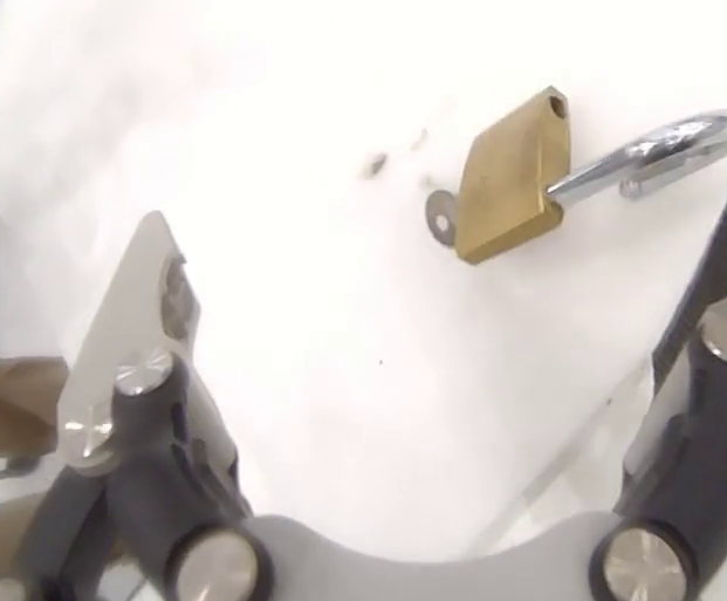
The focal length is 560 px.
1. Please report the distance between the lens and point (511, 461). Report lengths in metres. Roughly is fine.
0.18
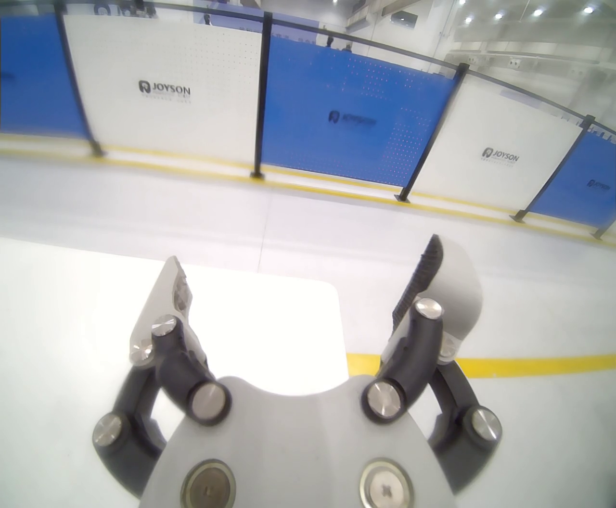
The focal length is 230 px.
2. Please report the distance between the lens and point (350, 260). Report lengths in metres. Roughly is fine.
1.50
